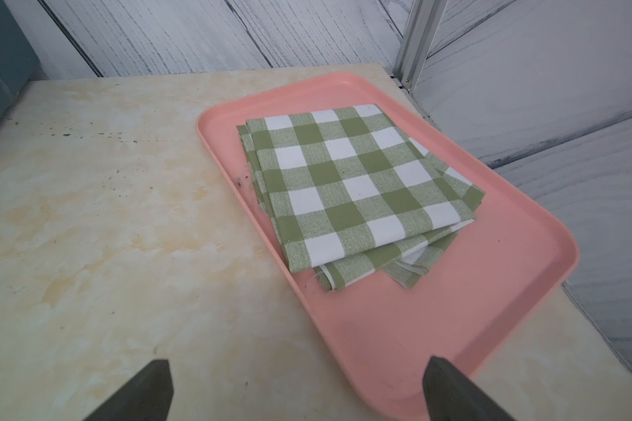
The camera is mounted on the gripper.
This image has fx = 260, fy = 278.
For the TCP to aim directly at the green-checked cloth near (356, 191), the required in-plane correction is 4cm to the right and 0cm up.
The gripper's remaining advance to be level with the pink tray near (382, 325) is 6cm.
Lining my fingers up with the pink tray near (382, 325) takes a sideways move of 5cm to the right.
The gripper's remaining advance to be level with the green-checked cloth near (356, 191) is 14cm.
